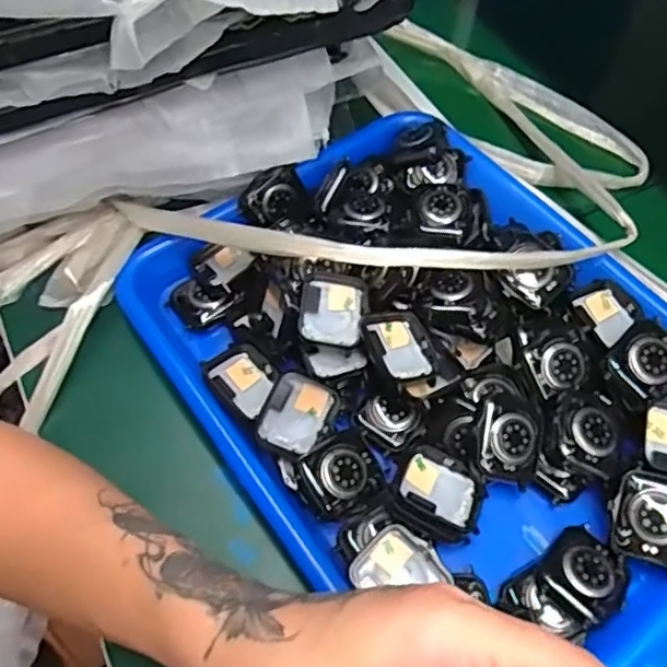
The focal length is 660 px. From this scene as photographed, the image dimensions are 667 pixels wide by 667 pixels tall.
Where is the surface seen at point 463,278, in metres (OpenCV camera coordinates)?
(0.073, -0.031, 0.371)

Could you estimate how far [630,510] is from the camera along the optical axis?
31.7cm

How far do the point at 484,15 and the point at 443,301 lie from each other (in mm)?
901

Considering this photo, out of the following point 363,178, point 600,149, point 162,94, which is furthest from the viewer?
point 600,149

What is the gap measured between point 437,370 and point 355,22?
0.665 feet

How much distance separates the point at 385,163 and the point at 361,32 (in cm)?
8.2

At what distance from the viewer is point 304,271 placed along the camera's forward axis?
14.84 inches

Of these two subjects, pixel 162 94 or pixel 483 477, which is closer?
pixel 483 477

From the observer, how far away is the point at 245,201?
16.32 inches

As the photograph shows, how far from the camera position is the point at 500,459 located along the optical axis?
0.330 metres

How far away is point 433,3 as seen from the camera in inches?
40.16

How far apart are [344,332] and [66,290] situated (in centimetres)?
18.0

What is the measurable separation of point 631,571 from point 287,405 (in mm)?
190

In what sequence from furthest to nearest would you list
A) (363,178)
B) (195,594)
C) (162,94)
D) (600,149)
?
(600,149) > (363,178) > (162,94) > (195,594)

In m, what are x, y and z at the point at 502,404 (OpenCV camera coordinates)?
(0.086, 0.036, 0.335)

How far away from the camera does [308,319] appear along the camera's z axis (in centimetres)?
36.6

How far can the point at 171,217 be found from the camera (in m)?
0.407

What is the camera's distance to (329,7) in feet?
1.001

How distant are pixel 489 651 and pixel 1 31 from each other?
12.73 inches

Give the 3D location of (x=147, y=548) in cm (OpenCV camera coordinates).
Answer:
(-7.2, 8.4, 25.6)

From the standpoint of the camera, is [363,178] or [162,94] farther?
[363,178]

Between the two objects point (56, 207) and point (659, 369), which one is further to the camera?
point (56, 207)

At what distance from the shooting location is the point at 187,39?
12.86 inches
